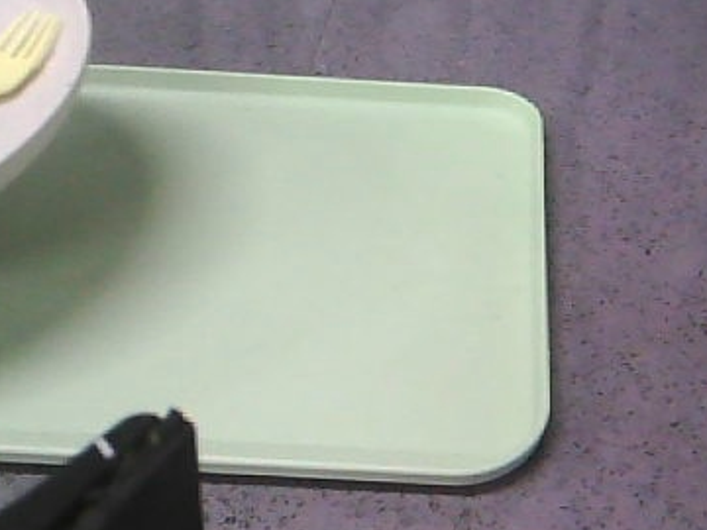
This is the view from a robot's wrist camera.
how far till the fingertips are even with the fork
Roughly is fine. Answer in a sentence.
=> The approach depth from the fingertips to the fork is about 322 millimeters.
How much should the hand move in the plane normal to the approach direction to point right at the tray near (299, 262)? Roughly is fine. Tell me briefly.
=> Shift 84 millimeters left and 102 millimeters down.
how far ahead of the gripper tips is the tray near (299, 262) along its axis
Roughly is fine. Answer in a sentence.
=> The forward distance from the fingertips along the gripper's axis to the tray near (299, 262) is 298 millimeters.
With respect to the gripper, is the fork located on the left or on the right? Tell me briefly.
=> Measured against the claw, the fork lies left.
